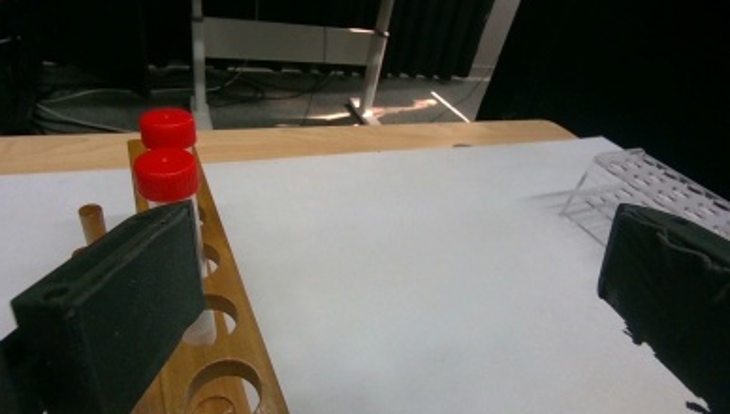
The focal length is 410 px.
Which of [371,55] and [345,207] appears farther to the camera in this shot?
[371,55]

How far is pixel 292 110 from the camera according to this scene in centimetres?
185.8

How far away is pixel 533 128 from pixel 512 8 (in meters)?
2.273

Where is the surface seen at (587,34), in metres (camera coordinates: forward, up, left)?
(1.278, 0.542, -0.702)

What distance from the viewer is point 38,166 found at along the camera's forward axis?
1.151 feet

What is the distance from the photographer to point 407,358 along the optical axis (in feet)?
0.827

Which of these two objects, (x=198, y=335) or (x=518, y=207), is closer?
(x=198, y=335)

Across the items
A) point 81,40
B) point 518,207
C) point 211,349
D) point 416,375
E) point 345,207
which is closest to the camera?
point 211,349

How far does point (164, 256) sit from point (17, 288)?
0.235 m

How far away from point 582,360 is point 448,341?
0.311 ft

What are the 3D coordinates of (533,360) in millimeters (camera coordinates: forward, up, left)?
(271, -101, -111)

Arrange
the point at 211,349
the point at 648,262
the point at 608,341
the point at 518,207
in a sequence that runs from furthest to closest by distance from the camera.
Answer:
the point at 518,207, the point at 608,341, the point at 211,349, the point at 648,262

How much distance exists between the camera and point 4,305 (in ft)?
0.740

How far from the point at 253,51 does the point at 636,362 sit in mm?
1636

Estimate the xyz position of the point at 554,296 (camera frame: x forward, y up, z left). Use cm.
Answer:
(32.4, -7.1, -15.0)

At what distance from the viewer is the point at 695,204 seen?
350 mm

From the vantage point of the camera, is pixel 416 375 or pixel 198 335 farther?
pixel 416 375

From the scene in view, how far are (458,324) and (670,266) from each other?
0.224 metres

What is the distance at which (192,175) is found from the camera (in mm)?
144

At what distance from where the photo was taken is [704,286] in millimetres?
64

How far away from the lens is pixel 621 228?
0.259 feet

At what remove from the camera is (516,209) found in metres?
0.414

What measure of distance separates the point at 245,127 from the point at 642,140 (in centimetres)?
136.8
